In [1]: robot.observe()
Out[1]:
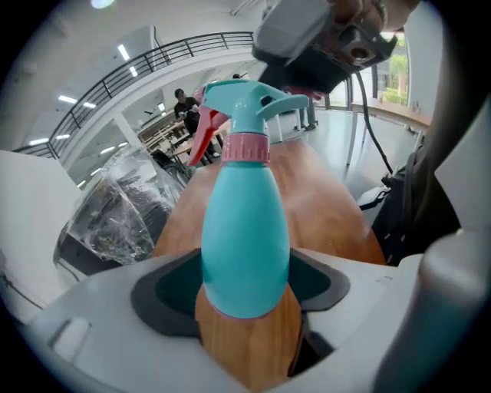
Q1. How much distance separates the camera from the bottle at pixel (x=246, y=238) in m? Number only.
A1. 0.060

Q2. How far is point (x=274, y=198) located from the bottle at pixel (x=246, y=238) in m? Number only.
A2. 0.028

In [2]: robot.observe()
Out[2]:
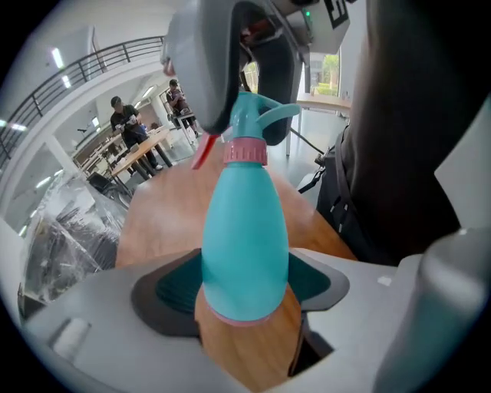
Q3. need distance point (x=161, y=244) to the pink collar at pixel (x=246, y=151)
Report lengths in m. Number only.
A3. 0.308

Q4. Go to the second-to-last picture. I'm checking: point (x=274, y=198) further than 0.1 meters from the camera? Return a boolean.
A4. False

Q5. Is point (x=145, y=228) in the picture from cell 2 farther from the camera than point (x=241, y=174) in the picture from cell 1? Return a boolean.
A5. True

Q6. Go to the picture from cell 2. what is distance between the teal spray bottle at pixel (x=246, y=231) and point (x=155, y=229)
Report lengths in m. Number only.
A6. 0.328

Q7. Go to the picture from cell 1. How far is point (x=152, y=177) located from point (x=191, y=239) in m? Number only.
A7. 0.422

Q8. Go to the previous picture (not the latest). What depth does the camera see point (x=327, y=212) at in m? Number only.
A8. 0.218

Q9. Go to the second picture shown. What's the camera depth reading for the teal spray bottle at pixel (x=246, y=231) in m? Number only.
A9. 0.080

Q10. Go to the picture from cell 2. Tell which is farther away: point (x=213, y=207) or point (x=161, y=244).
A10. point (x=161, y=244)

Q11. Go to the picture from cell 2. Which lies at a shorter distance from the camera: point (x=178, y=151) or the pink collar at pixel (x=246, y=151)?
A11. pink collar at pixel (x=246, y=151)

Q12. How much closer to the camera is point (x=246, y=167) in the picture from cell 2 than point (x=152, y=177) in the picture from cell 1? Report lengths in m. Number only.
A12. 0.399

